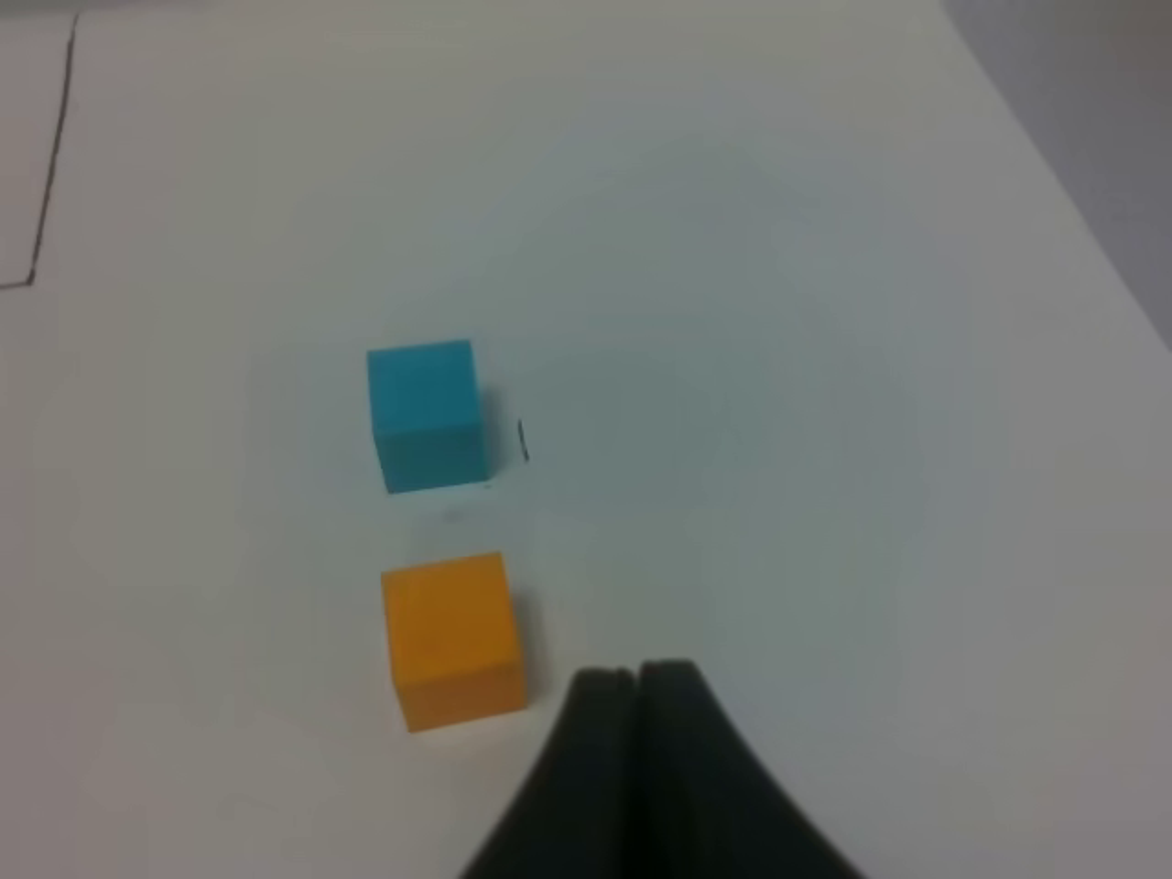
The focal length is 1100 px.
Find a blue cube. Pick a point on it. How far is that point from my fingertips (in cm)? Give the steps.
Where the fingertips would meet: pixel (625, 729), depth ≈ 12.0 cm
Blue cube: pixel (425, 398), depth ≈ 40.8 cm
Ahead = object depth - fingertip depth = 40.8 - 12.0 = 28.8 cm
Right of the fingertips ≈ -6.3 cm
Down from the fingertips ≈ -4.9 cm
Distance = √(ahead² + right² + down²) = √(28.8² + (-6.3)² + (-4.9)²) = 29.9 cm
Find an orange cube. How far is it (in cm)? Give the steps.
Position in the image: (458, 669)
Opposite edges: (438, 562), (467, 721)
Apparent size = √((467 - 438)² + (721 - 562)²) = 162 px
Physical size ≈ 5.4 cm
Distance from the camera = focal length · physical size / apparent size = 1100 · 5.4 / 162 = 36.7 cm
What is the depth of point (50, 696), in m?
0.38
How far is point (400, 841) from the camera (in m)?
0.35
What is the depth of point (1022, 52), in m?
0.60
